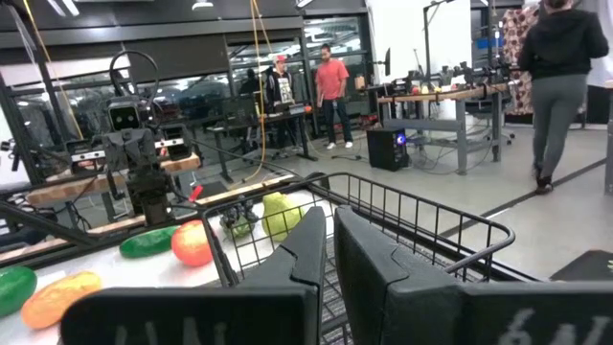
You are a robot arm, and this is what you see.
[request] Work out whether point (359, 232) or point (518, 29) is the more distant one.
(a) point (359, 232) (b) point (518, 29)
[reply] b
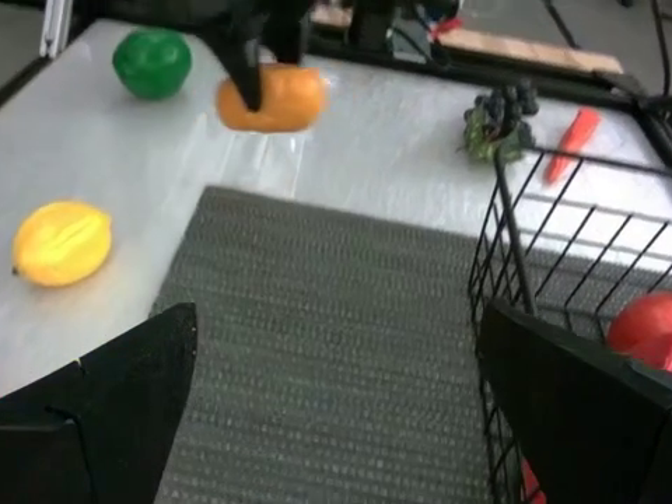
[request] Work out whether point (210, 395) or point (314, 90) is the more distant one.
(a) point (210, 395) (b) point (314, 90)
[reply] b
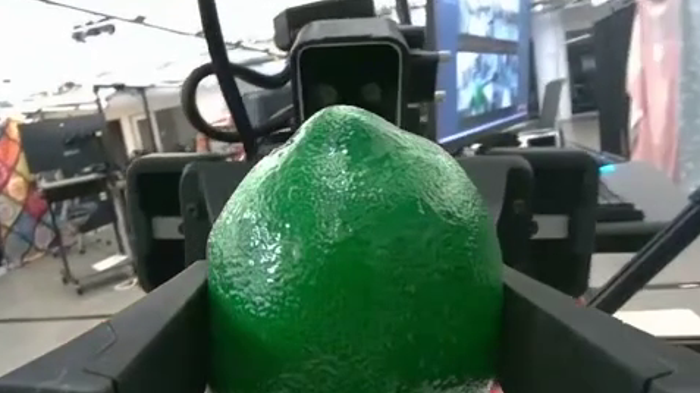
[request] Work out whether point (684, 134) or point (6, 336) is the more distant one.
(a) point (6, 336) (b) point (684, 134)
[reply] b
